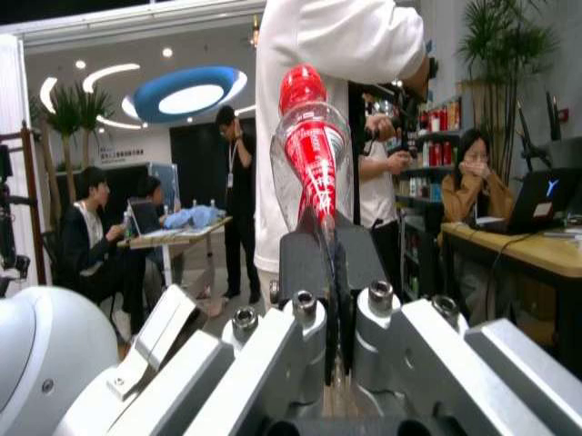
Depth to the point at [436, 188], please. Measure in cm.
269
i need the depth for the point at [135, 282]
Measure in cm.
270
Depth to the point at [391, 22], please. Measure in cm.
64
